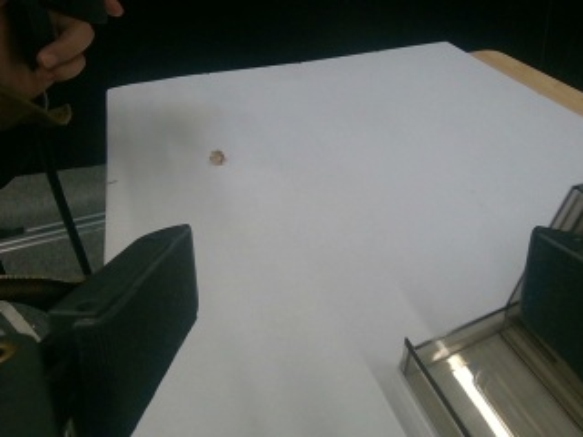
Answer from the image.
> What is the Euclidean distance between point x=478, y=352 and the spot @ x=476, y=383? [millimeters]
19 mm
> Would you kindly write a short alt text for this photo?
A robot gripper's view of a nearly bare white surface with a small brownish object on it and a clear, smoky-tinted container at the lower right.
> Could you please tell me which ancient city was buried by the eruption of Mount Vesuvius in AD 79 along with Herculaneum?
Pompeii was buried along with Herculaneum when Mount Vesuvius erupted in AD 79.
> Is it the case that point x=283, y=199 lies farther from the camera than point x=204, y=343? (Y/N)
Y
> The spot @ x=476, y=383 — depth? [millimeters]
209 mm
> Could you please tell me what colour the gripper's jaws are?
The gripper's jaws are a dark, blackish grey.
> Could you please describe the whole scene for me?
Two dark gripper jaws frame a large white surface that is mostly empty apart from a small brownish item towards the upper left. A transparent, smoky-tinted container sits at the lower right, and part of a person's hand is visible in the top left corner against a dark background.
